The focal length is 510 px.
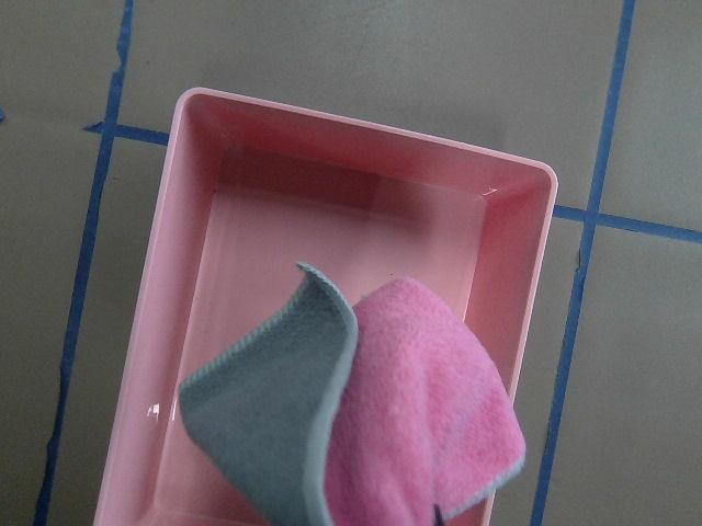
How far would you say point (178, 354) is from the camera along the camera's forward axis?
0.398 m

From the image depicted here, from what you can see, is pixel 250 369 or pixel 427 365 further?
pixel 250 369

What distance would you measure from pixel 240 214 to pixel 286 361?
0.699ft

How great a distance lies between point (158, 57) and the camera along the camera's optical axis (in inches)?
15.99

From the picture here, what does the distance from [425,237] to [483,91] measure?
0.132 metres

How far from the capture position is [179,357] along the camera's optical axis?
15.88 inches

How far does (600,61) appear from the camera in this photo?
17.01 inches

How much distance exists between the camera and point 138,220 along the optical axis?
407mm

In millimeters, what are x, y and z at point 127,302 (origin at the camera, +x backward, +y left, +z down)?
(-408, 181, 34)

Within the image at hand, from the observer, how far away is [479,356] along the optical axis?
0.714 ft

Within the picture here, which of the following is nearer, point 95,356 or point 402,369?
point 402,369

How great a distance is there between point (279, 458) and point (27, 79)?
377 millimetres

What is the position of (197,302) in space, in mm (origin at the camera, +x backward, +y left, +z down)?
(-409, 124, 34)

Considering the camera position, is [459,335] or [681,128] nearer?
[459,335]

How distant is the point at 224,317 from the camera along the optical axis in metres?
0.411

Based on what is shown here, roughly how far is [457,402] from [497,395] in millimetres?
22

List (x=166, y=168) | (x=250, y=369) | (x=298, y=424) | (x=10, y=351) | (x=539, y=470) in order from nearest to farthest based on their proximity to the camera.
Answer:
(x=298, y=424) → (x=250, y=369) → (x=166, y=168) → (x=10, y=351) → (x=539, y=470)

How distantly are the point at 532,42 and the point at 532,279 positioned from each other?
22.4 cm

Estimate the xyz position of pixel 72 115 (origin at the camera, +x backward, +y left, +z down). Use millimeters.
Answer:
(-402, 222, -116)

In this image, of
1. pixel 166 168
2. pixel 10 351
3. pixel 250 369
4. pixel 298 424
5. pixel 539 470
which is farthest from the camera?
pixel 539 470

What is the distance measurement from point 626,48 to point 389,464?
419mm

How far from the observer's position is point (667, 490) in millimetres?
442

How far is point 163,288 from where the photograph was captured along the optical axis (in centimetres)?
33.8
